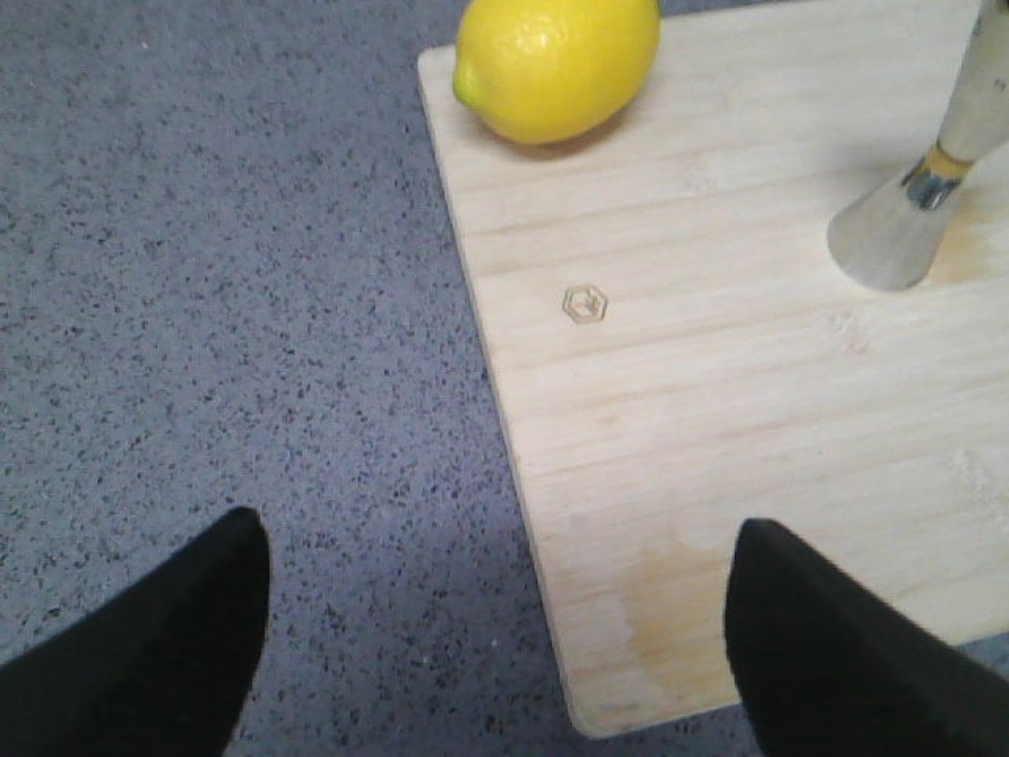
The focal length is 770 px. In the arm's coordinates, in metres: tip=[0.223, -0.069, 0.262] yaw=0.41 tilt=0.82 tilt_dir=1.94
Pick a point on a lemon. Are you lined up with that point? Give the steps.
Lemon: pixel (544, 67)
Where the gripper would land, going straight down: (462, 658)
Gap right in the picture ~ 0.018 m
Gap up in the picture ~ 0.191 m
Picture right, in the arm's axes = (cos(yaw), sin(yaw)) = (cos(0.41), sin(0.41)) = (0.917, 0.399)
Picture up, in the arm's axes = (-sin(yaw), cos(yaw)) = (-0.399, 0.917)
Move = gap right * picture right + gap up * picture up = 0.018 * (0.917, 0.399) + 0.191 * (-0.399, 0.917) = (-0.060, 0.182) m
Target = tip + move = (0.223, -0.069) + (-0.060, 0.182) = (0.163, 0.113) m
Distance to move = sqrt((-0.060)**2 + 0.182**2) = 0.192 m
Lined up (within 0.02 m)? 0.192 >= 0.02, so no
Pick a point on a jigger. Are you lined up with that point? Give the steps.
Jigger: pixel (885, 237)
Where the gripper would land, going straight down: (462, 658)
Gap right in the picture ~ 0.148 m
Gap up in the picture ~ 0.146 m
Picture right, in the arm's axes = (cos(yaw), sin(yaw)) = (cos(0.41), sin(0.41)) = (0.917, 0.399)
Picture up, in the arm's axes = (-sin(yaw), cos(yaw)) = (-0.399, 0.917)
Move = gap right * picture right + gap up * picture up = 0.148 * (0.917, 0.399) + 0.146 * (-0.399, 0.917) = (0.077, 0.193) m
Target = tip + move = (0.223, -0.069) + (0.077, 0.193) = (0.300, 0.124) m
Distance to move = sqrt(0.077**2 + 0.193**2) = 0.208 m
Lined up (within 0.02 m)? 0.208 >= 0.02, so no
